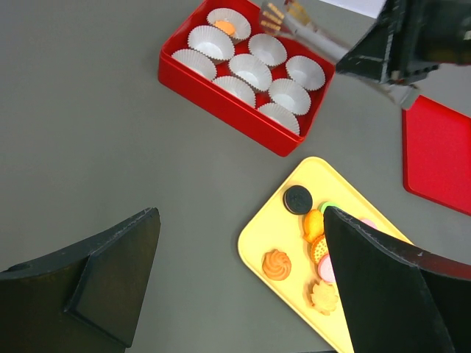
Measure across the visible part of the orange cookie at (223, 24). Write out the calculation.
Actual size ≈ 3.7 cm
Edge pixels: (216, 20), (234, 32)
Size in pixels = √((234 − 216)² + (32 − 20)²) = 22 px
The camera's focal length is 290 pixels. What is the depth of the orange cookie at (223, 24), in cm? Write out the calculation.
Distance = focal length × actual size / size in pixels = 290 × 3.7 / 22 = 48.8 cm
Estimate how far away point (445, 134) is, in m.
0.623
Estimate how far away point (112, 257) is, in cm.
9.8
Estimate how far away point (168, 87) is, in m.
0.449
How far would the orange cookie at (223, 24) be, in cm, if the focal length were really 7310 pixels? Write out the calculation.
Distance = focal length × actual size / size in pixels = 7310 × 3.7 / 22 = 1229.4 cm
